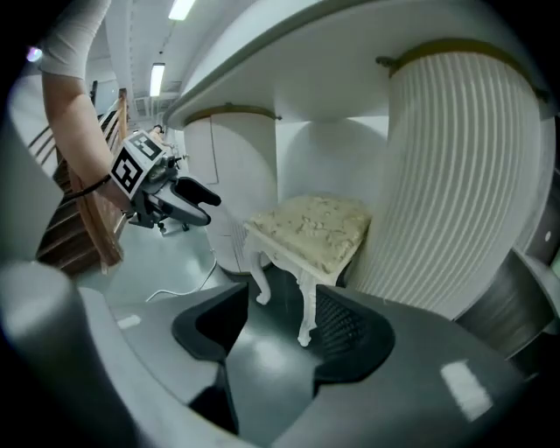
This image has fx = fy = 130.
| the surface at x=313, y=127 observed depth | 58.0 cm |
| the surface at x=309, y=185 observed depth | 74.1 cm |
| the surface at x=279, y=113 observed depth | 40.8 cm |
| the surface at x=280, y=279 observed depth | 62.5 cm |
